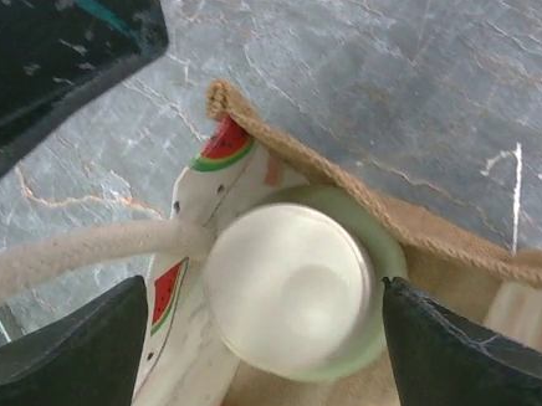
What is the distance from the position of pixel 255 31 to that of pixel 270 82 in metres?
0.035

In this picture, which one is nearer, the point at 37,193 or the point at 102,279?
the point at 102,279

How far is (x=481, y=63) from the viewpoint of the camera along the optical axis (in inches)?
10.92

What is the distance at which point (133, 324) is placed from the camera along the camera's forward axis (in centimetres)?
13.2

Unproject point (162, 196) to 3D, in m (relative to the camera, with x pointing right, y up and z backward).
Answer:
(-0.071, 0.004, -0.319)

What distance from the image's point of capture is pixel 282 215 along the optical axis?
0.443 feet

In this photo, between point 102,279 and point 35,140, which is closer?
point 35,140

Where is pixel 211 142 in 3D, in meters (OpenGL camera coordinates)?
(-0.018, 0.018, -0.150)

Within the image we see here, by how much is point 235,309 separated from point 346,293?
32 mm

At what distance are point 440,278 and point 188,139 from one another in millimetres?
177

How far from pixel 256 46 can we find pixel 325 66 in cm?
4.6

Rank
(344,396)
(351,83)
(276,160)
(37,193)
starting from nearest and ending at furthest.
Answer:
(276,160) < (344,396) < (351,83) < (37,193)

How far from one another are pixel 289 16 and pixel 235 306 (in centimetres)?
22.8

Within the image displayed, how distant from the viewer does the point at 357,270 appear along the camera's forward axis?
12.8 centimetres

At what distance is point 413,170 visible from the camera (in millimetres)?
280

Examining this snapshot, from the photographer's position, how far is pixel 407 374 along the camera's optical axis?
121 millimetres

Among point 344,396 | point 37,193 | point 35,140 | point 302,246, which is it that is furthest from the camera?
point 37,193

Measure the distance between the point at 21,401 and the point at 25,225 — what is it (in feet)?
1.002

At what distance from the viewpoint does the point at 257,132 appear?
0.153 metres

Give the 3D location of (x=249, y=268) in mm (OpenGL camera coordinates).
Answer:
(-6, -19, -136)

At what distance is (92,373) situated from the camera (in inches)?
3.96

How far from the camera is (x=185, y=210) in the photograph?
0.152 meters

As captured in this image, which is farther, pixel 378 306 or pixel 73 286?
pixel 73 286
